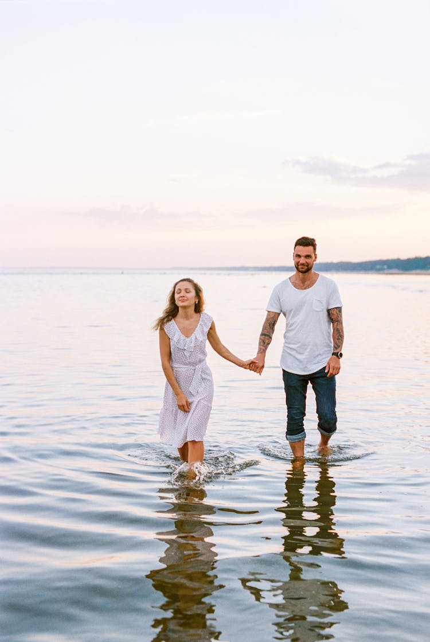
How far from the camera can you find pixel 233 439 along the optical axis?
874cm

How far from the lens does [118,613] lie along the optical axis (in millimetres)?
3998

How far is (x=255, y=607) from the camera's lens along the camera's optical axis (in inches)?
160

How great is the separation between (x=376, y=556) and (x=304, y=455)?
3048 mm

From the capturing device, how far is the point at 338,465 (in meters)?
7.50

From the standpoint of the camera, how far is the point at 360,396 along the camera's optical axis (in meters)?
11.7

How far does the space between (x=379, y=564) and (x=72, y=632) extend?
6.99ft

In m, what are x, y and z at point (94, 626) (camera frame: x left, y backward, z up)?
(0.67, -3.85, -1.70)

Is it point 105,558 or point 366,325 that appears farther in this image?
point 366,325

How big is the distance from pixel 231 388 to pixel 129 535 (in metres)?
7.58

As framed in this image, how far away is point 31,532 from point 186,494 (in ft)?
5.25

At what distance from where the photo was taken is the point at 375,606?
410 cm

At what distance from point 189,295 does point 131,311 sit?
82.0 feet

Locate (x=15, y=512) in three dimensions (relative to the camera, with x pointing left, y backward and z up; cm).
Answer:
(166, -573, -159)

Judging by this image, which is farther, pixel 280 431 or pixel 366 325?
pixel 366 325

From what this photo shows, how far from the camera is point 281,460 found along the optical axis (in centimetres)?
773

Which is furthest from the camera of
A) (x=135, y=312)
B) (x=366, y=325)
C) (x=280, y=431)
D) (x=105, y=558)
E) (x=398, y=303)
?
(x=398, y=303)

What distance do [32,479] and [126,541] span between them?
1972mm

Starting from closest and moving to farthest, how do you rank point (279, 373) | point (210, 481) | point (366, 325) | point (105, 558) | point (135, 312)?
1. point (105, 558)
2. point (210, 481)
3. point (279, 373)
4. point (366, 325)
5. point (135, 312)

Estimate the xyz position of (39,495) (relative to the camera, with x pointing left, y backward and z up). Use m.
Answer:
(1.59, -6.24, -1.58)

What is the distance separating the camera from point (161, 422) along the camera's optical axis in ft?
23.4

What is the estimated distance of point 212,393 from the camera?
23.2ft

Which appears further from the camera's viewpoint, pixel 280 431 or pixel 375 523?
pixel 280 431
